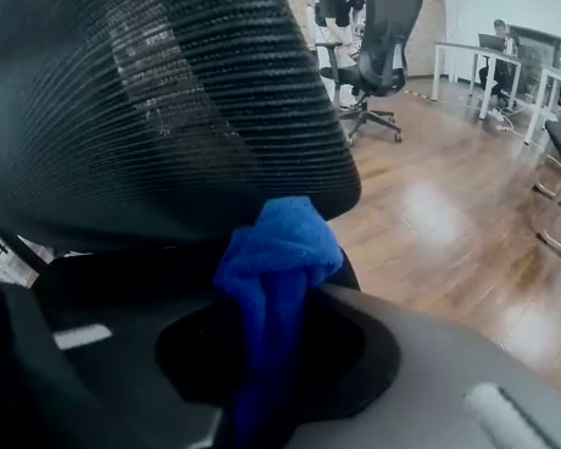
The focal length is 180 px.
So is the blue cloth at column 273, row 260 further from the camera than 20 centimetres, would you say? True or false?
False

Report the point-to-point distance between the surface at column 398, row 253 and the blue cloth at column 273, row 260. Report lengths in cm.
About 73.8 centimetres

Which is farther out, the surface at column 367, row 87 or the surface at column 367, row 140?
The surface at column 367, row 140

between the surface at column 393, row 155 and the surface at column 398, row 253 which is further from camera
The surface at column 393, row 155

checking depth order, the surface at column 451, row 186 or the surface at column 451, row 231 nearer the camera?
The surface at column 451, row 231

